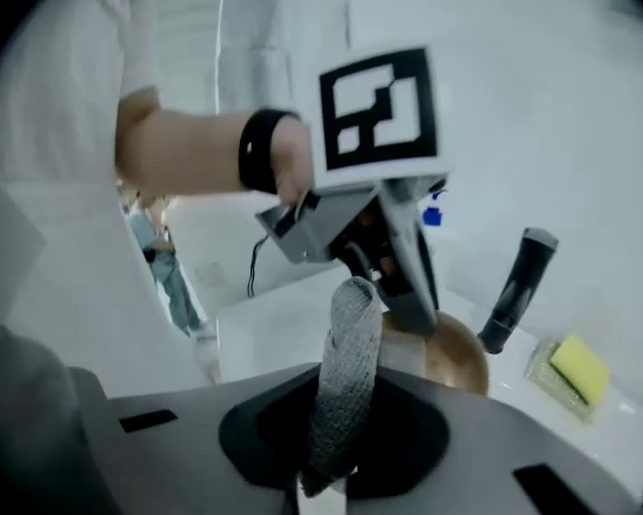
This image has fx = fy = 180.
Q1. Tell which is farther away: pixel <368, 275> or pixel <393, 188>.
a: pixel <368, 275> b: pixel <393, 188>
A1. a

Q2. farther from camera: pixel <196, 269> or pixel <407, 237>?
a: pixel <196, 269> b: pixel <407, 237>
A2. a

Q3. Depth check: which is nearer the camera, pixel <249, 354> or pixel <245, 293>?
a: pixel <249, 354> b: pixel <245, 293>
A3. a

